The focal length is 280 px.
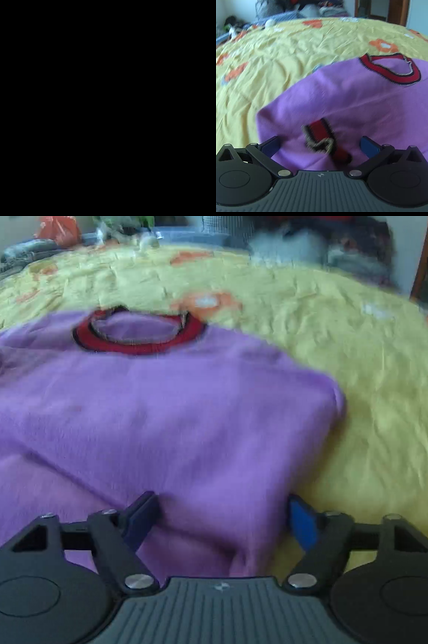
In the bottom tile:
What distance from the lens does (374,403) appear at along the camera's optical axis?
210mm

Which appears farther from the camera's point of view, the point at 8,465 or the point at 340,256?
the point at 340,256

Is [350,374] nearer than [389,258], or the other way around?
[350,374]

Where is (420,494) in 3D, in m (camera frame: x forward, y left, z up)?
(0.148, -0.141, -0.044)

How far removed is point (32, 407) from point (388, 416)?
0.996 feet

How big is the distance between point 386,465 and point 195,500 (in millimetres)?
133

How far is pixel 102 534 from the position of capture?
0.077 m

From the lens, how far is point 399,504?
14.5 cm

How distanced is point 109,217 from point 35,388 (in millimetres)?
2564

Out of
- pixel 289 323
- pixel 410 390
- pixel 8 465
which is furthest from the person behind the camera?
pixel 289 323

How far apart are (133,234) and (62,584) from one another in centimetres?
132.0

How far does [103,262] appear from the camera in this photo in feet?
1.938

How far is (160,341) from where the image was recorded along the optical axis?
0.278 meters

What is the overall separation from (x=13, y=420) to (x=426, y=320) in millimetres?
604

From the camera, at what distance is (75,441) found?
178 mm

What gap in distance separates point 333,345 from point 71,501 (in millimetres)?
287

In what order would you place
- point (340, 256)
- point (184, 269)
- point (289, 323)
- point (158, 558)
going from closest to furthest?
point (158, 558) → point (289, 323) → point (184, 269) → point (340, 256)

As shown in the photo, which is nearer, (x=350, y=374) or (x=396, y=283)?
(x=350, y=374)

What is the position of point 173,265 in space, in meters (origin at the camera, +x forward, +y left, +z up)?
(0.524, 0.089, 0.357)

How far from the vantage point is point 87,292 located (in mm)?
437

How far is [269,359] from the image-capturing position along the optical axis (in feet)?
0.783

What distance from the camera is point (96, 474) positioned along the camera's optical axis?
6.43 inches

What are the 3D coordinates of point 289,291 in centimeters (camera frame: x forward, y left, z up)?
(39.5, -11.9, 22.4)
